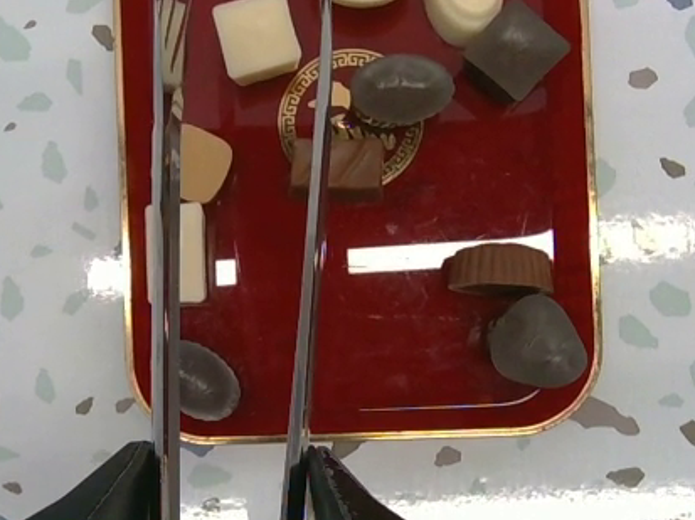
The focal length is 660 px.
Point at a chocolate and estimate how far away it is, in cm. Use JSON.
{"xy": [258, 36], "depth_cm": 23.6}
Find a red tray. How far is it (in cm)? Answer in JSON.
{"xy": [389, 360], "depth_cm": 25.0}
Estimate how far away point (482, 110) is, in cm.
24.6
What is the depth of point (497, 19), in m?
0.228
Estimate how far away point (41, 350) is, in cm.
26.4
